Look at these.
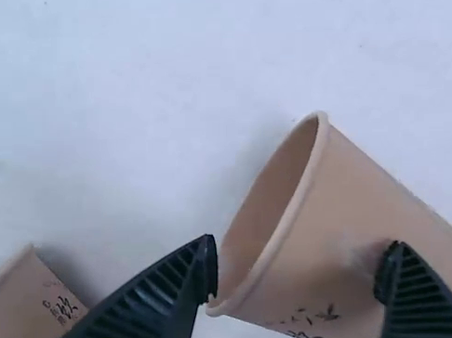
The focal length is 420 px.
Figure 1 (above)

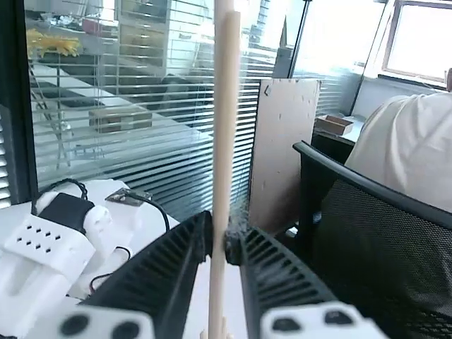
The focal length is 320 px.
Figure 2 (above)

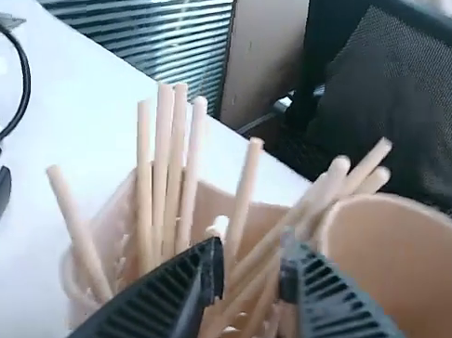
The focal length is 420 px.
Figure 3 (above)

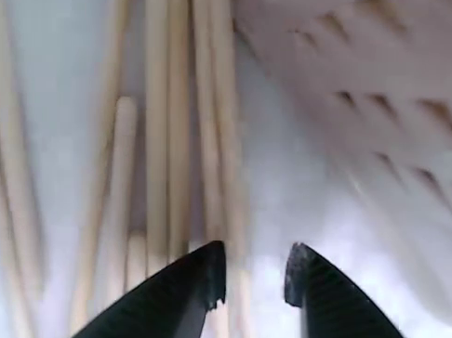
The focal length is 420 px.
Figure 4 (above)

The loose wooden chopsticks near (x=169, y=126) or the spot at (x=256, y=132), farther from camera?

The spot at (x=256, y=132)

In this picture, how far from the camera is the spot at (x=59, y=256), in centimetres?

15.8 cm

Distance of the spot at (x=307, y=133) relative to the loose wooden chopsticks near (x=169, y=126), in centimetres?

5.3 cm

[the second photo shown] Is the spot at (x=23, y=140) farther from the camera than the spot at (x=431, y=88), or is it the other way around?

The spot at (x=431, y=88)

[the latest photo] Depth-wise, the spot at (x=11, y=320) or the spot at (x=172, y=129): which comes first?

The spot at (x=172, y=129)

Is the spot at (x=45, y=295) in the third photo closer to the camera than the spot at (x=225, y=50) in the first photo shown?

No

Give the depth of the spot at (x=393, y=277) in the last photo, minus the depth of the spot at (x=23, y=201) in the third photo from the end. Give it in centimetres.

-44.5 cm

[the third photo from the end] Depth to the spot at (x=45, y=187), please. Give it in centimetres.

72.5 cm

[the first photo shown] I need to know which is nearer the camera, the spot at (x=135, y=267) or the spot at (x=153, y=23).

The spot at (x=153, y=23)

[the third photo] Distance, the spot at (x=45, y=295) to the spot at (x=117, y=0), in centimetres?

69.4 cm

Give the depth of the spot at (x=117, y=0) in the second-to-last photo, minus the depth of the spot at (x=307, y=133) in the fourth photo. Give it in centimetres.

70.7 cm

